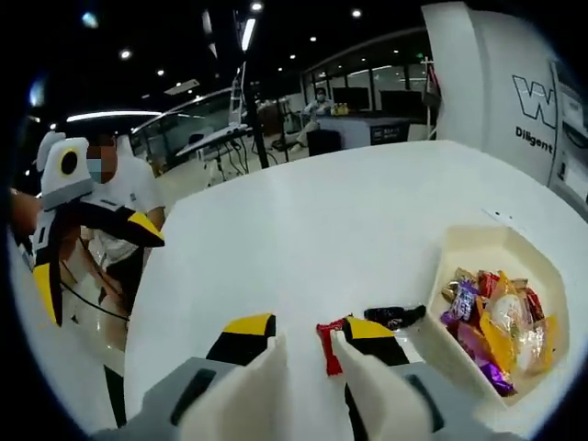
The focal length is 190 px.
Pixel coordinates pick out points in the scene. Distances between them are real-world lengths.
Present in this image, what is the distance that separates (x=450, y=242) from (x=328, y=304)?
0.473ft

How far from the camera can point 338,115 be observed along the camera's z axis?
2242 mm

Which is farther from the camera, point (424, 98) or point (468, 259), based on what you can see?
point (424, 98)

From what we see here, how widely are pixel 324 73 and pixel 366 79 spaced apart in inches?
59.66

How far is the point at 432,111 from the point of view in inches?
65.45

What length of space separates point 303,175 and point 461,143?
2.293m

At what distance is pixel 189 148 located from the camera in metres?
0.557

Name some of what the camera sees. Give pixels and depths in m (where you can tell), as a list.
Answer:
- seated person [115,187]
- cream tray [487,246]
- white table [302,230]: 0.262 m
- red-wrapped candy [327,344]
- black-wrapped candy [394,315]: 0.133 m

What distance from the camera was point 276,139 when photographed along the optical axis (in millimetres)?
4177

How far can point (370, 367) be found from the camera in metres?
0.056

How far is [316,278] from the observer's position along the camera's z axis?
0.628 ft

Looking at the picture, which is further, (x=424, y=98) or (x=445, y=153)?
(x=424, y=98)

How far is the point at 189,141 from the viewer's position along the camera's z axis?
0.719 m

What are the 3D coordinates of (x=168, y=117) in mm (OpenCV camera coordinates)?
(-3481, -2872, 3429)

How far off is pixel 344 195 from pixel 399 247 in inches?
6.00

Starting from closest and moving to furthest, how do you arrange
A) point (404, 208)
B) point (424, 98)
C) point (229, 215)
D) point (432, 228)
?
point (432, 228), point (404, 208), point (229, 215), point (424, 98)

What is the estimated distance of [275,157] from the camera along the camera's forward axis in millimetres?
3595

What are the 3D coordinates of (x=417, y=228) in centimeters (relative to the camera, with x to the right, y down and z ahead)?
(15.2, -0.1, 22.9)
